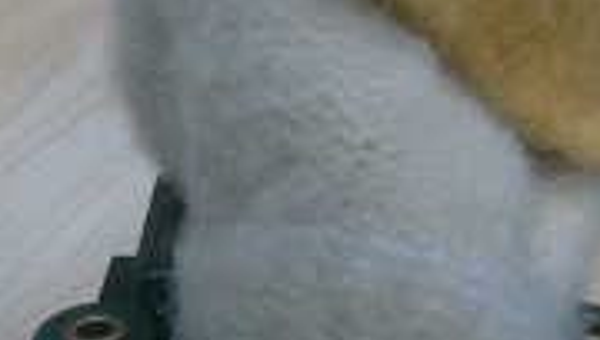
Given point <91, 288> and point <568, 41>, the farther one from the lens is point <91, 288>.
The distance separating point <365, 178> and point <418, 68> is roughly 13 mm.
The range from the camera to point <265, 331> is 66 mm.
Measured from the camera, point <501, 251> is 69 mm away.
The z-distance from the camera to point <418, 68> is 72 mm.
